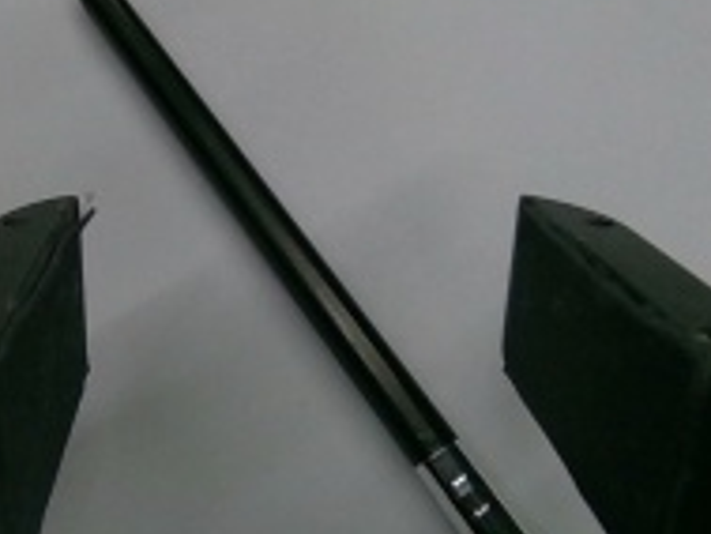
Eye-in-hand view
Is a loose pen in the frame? yes
